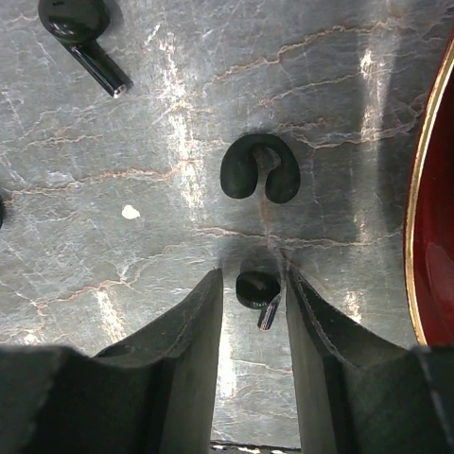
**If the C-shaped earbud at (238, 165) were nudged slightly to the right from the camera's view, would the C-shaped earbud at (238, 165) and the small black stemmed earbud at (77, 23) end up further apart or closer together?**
Further apart

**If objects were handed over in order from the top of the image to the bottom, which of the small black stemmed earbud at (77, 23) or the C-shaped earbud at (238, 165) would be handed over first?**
The small black stemmed earbud

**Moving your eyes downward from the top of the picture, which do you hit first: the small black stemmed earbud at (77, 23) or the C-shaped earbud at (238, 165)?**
The small black stemmed earbud

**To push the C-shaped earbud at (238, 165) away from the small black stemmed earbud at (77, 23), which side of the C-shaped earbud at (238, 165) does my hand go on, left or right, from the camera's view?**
Left

